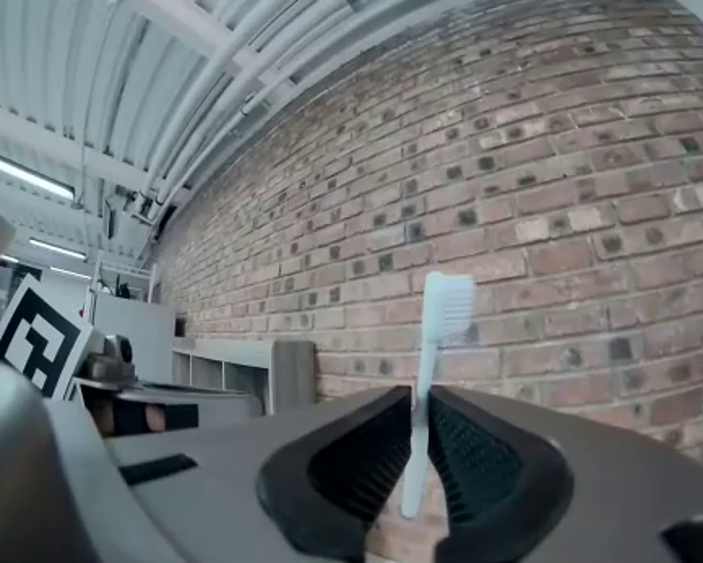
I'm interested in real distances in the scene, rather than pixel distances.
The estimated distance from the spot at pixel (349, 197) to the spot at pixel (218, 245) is 95.8 centimetres.
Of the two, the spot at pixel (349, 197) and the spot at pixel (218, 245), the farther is the spot at pixel (218, 245).
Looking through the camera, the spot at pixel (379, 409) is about 9.1 centimetres away.
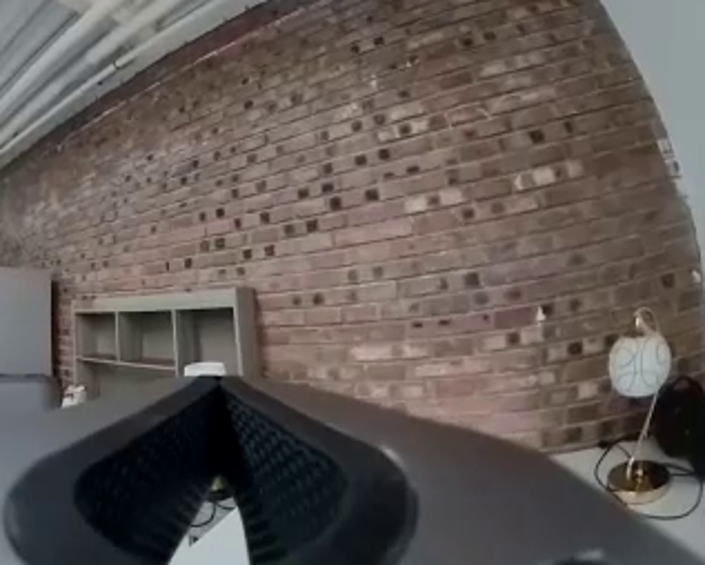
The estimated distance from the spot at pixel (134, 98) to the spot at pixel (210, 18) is 59.2 centimetres.
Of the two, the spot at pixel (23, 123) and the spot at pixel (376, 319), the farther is the spot at pixel (23, 123).
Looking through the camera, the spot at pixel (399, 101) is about 103.4 centimetres away.
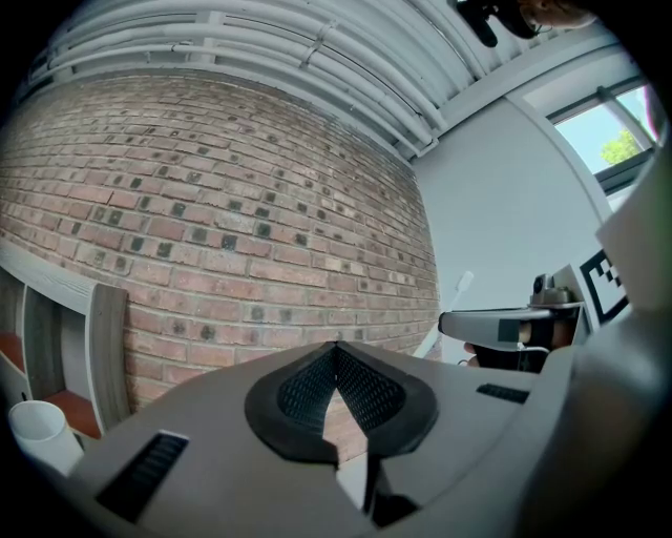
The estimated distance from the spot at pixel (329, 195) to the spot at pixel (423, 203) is 93.5 centimetres.
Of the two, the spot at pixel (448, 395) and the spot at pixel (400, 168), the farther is the spot at pixel (400, 168).
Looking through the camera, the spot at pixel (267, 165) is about 48.3 centimetres away.
